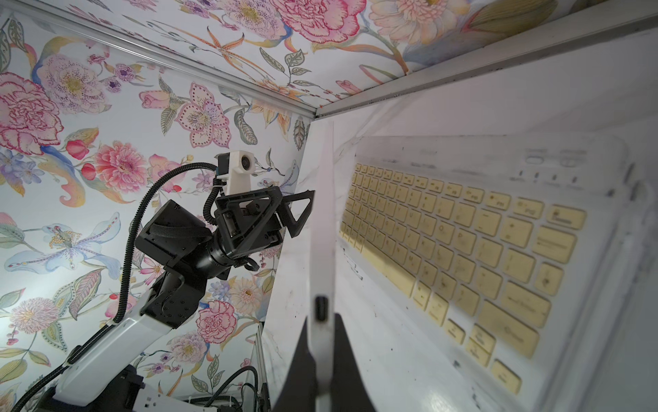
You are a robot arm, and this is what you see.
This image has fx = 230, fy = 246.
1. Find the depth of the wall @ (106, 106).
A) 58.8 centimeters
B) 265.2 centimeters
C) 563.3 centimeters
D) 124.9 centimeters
A
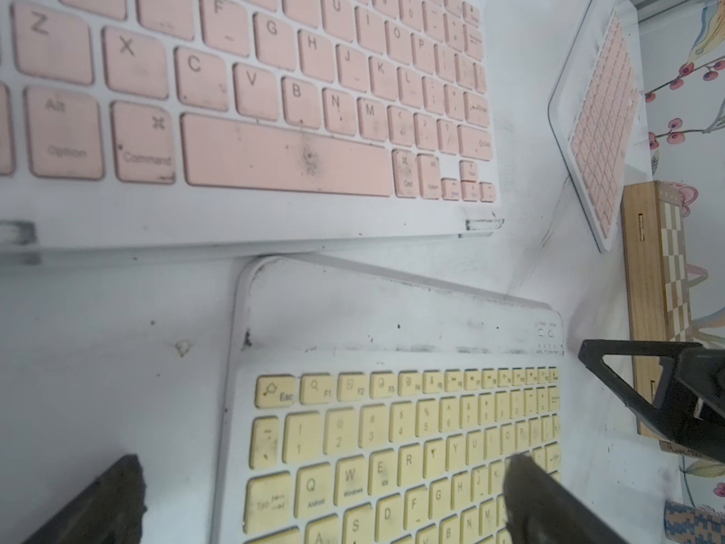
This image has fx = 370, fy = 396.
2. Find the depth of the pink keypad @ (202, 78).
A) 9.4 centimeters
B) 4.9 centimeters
A
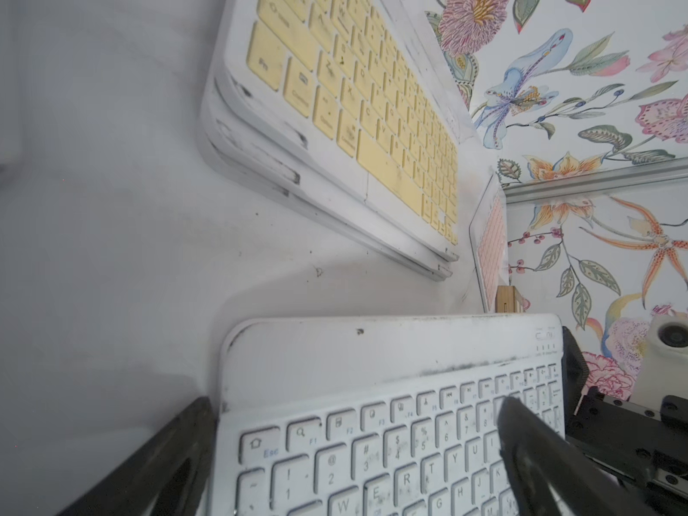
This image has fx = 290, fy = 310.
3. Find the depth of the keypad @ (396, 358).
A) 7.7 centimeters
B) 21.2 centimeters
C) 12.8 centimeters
C
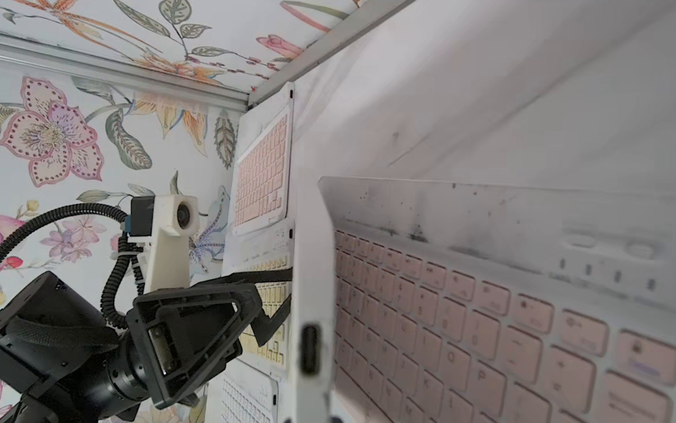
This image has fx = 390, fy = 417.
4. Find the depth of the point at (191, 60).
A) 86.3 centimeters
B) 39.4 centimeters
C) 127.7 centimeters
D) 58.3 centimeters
D
